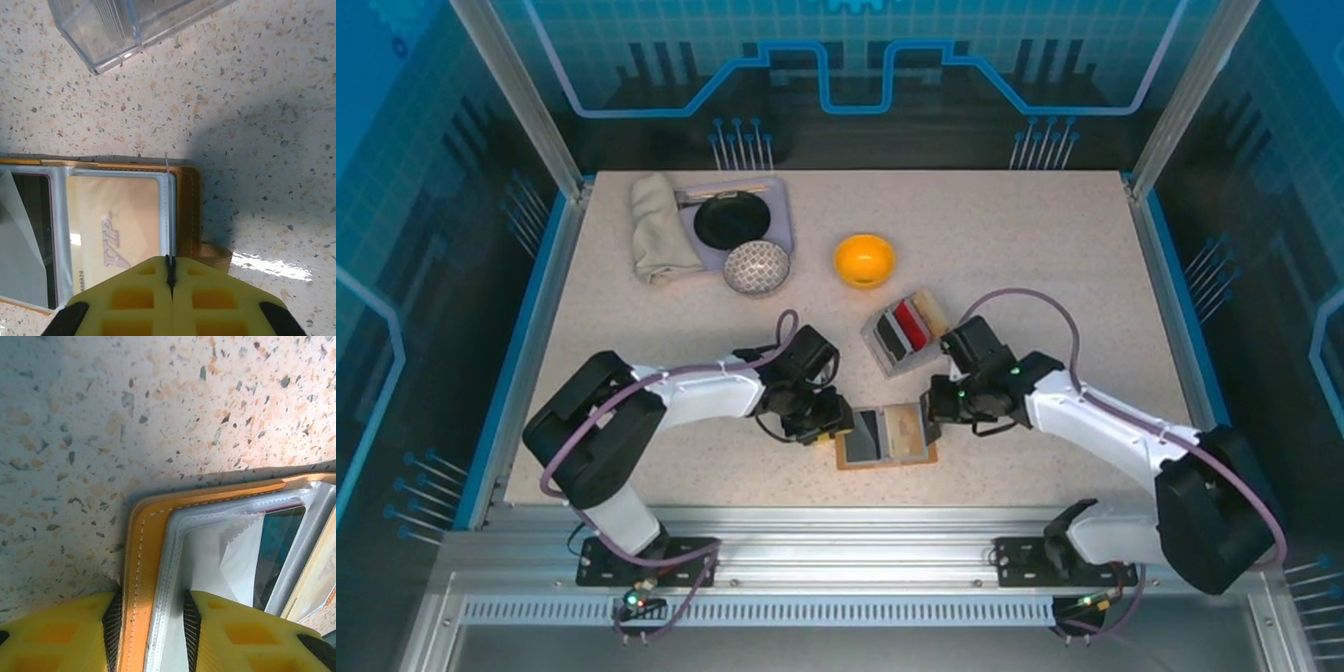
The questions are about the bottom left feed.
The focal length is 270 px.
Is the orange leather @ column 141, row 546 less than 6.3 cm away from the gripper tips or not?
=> Yes
